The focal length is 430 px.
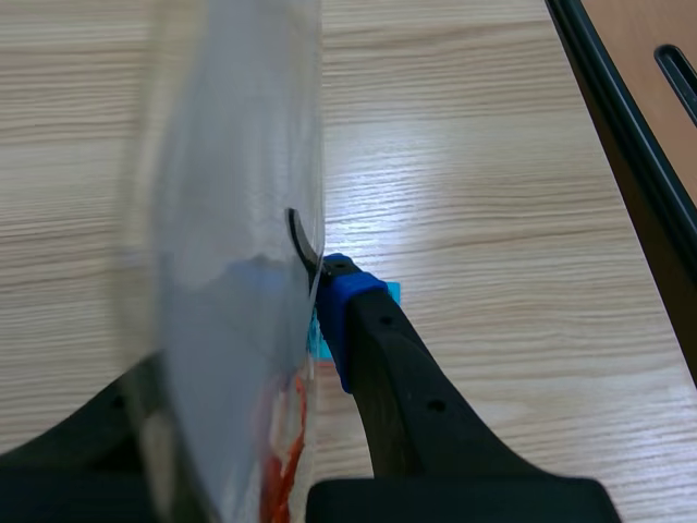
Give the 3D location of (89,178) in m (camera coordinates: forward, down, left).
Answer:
(0.236, -0.045, 0.149)

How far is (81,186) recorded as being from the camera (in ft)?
0.77

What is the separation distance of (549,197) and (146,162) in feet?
0.76

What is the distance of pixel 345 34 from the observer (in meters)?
0.29

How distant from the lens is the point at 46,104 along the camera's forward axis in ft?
0.83

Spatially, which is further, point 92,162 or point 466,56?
point 466,56

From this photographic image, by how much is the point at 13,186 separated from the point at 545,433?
30.5 centimetres

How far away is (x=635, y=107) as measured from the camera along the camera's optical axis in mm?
281

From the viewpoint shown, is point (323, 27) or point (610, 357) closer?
point (610, 357)

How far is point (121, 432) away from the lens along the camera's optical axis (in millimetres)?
62

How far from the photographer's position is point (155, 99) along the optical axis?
25.8 centimetres

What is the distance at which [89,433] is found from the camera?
0.06 meters

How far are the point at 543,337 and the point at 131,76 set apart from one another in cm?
28.9

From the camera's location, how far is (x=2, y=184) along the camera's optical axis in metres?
0.23

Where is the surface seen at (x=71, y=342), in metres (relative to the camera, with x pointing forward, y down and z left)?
(0.202, 0.040, 0.136)

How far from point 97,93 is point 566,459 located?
1.079 feet
